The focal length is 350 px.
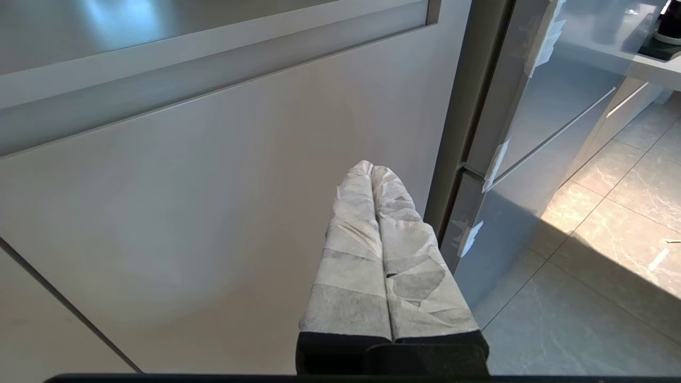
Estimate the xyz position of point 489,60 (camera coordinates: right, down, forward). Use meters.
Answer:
(0.205, -0.186, 0.476)

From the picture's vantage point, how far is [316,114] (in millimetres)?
348

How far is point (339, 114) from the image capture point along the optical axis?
1.214 feet

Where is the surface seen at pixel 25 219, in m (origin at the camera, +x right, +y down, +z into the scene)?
(-0.206, 0.016, 0.227)

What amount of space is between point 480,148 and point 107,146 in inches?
19.90

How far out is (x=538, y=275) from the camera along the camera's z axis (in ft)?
4.504

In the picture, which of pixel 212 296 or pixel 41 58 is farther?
pixel 212 296

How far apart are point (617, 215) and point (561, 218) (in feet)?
0.904

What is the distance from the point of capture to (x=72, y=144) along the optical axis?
22.3 cm

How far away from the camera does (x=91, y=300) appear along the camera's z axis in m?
0.292

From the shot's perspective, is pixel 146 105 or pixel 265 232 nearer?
pixel 146 105

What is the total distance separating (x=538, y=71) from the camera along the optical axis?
455 millimetres

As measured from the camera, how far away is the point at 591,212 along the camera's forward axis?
1.609m

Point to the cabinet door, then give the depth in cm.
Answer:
(213,213), 32.9 cm

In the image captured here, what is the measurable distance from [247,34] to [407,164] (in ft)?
1.084

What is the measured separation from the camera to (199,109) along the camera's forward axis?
26.6 centimetres

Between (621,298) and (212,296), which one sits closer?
(212,296)

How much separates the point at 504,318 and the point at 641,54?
0.897 meters
